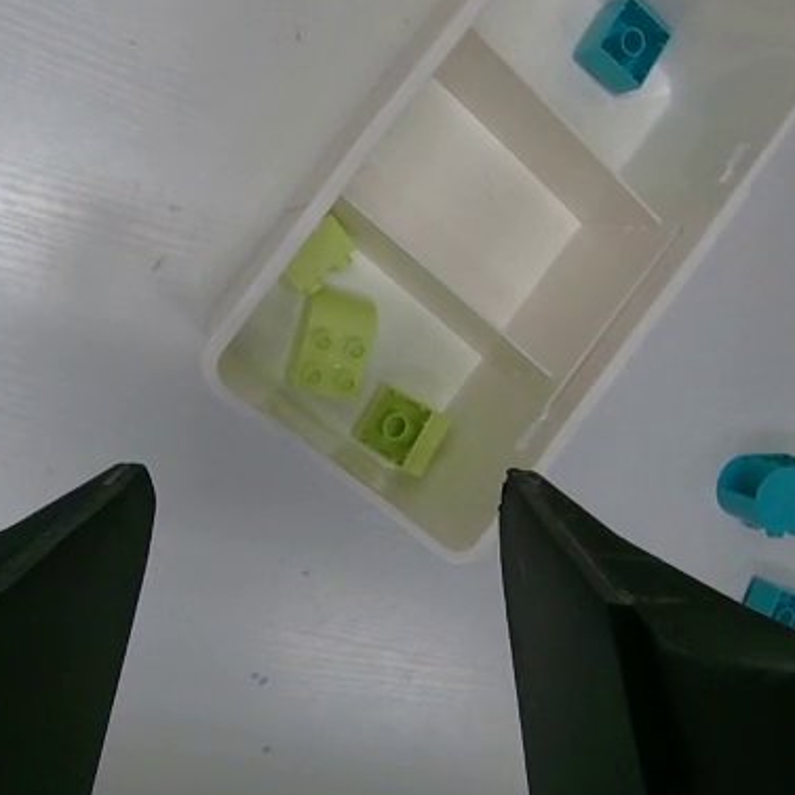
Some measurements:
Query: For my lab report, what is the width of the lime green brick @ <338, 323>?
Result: 0.034 m
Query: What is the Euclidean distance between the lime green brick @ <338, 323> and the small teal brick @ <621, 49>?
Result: 0.192 m
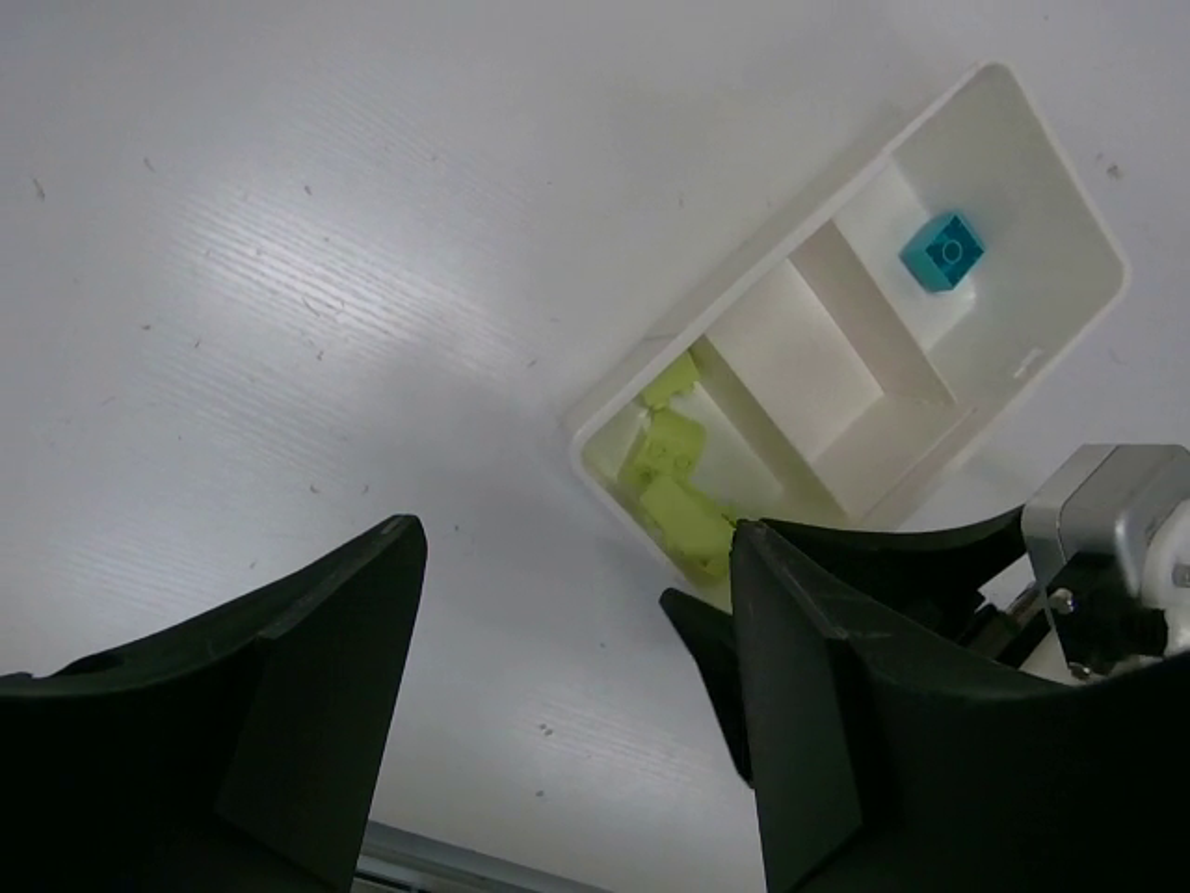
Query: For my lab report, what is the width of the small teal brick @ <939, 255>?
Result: 0.041 m
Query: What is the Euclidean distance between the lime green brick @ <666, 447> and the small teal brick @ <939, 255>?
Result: 0.198 m
